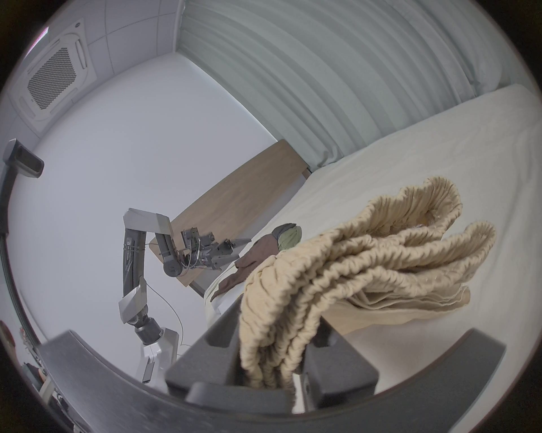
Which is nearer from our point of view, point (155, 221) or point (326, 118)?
point (155, 221)

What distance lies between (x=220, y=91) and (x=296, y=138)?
3.300ft

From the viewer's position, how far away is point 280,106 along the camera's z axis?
1.115 meters

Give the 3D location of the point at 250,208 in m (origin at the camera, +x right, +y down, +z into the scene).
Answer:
(-0.152, -0.069, 1.130)

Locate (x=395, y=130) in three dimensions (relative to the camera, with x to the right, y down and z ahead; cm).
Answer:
(83.8, -57.8, 70.4)

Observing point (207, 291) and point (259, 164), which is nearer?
point (207, 291)

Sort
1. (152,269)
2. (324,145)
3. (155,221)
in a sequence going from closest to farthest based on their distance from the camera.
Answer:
(155,221)
(152,269)
(324,145)

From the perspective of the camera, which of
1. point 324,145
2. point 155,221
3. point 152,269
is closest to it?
point 155,221

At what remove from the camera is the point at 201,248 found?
40.0 cm

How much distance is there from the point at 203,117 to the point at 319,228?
1.417 metres

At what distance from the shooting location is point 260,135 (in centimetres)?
136.1

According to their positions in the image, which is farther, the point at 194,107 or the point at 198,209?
the point at 194,107

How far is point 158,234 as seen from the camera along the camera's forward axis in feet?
1.197

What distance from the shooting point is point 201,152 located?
110.2cm

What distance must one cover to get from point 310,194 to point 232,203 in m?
0.571

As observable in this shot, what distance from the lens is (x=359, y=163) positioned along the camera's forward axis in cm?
76.1

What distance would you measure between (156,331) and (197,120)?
153.0 centimetres

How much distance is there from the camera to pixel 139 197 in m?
0.854

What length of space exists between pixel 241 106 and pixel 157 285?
1792 mm

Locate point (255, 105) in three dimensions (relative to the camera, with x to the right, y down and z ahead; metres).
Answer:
(-0.151, -1.093, 1.220)

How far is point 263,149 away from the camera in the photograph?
1.345m

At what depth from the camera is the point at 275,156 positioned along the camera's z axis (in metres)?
1.303

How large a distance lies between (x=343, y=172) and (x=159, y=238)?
0.964 m
